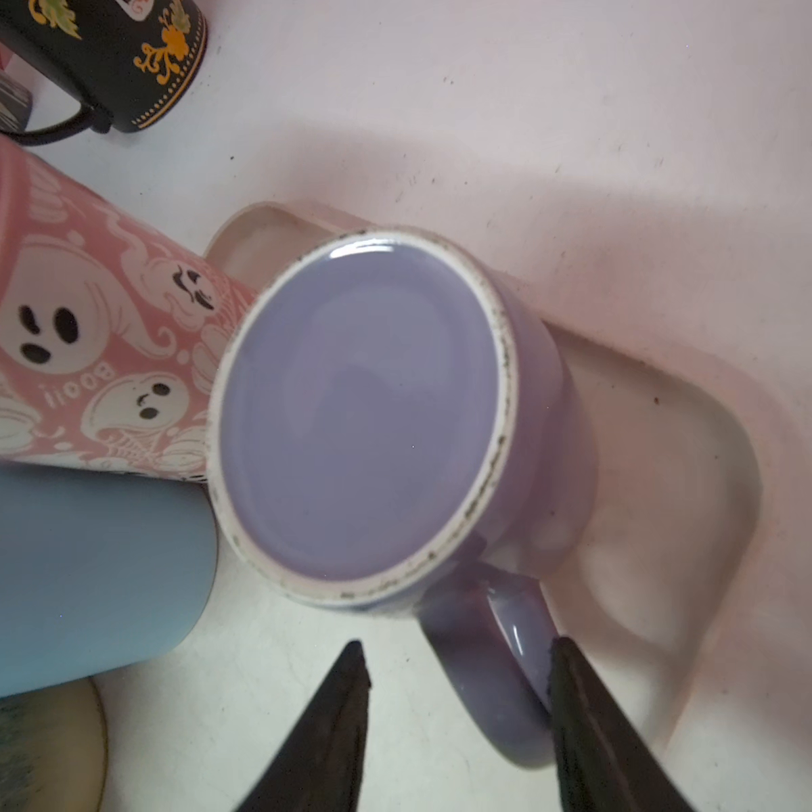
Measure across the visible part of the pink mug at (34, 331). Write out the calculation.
Physical span ≈ 7.8 cm
Edge pixels: (17, 458), (57, 173)
Span in pixels = √((57 − 17)² + (458 − 173)²) = 288 px
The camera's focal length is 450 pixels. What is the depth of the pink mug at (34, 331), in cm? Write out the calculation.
Depth = focal length × physical span ÷ span in pixels = 450 × 7.8 ÷ 288 = 12.2 cm
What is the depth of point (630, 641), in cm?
13.7
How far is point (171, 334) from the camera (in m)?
0.147
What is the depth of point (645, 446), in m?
0.148
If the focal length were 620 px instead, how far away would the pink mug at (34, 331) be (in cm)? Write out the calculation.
Depth = focal length × physical span ÷ span in pixels = 620 × 7.8 ÷ 288 = 16.8 cm
